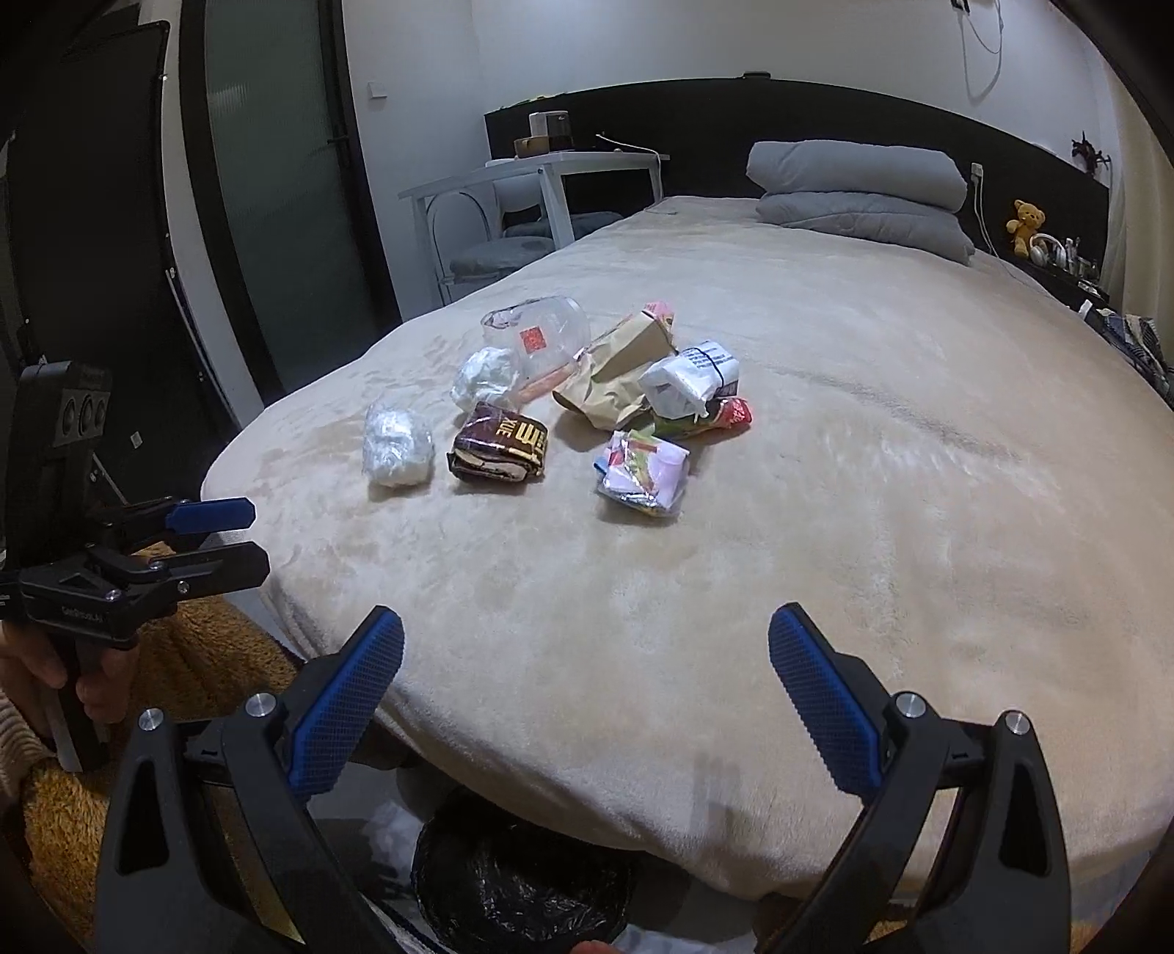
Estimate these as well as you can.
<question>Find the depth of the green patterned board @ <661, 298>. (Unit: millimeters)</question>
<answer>not found</answer>
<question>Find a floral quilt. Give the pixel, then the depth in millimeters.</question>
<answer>not in view</answer>
<question>Does the photo show a colourful wrapper?</question>
<answer>yes</answer>
